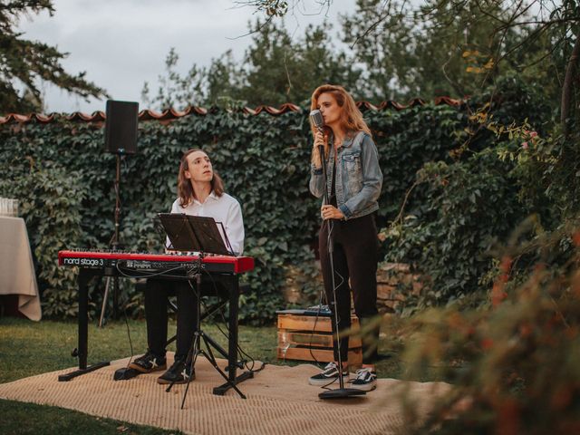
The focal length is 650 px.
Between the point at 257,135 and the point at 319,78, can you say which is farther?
the point at 319,78

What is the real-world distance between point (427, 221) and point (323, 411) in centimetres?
349

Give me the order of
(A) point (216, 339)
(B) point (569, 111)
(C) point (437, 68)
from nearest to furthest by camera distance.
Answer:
(B) point (569, 111) < (A) point (216, 339) < (C) point (437, 68)

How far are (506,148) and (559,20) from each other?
5.94ft

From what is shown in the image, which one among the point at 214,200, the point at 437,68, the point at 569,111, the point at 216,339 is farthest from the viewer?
the point at 437,68

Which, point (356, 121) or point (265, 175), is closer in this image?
point (356, 121)

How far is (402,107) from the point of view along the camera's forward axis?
654 centimetres

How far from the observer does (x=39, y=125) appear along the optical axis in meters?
7.60

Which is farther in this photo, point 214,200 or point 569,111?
point 214,200

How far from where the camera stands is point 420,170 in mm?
5668

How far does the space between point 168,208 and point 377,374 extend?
140 inches

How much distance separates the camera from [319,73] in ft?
52.5

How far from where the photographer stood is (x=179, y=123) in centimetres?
721

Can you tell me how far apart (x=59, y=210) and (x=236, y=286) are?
12.3ft

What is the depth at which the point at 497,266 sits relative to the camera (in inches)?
182

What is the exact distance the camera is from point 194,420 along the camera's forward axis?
307 cm

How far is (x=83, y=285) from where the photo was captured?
4.16 metres

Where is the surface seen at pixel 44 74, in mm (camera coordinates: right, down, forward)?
(-4688, -2729, 12492)

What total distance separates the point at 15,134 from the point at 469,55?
5.43 meters

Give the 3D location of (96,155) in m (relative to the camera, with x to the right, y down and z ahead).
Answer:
(-2.18, -0.70, 7.35)

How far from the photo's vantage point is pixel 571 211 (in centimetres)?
342

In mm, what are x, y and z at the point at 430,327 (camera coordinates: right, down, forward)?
(206, 161, 956)

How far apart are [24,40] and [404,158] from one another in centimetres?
870
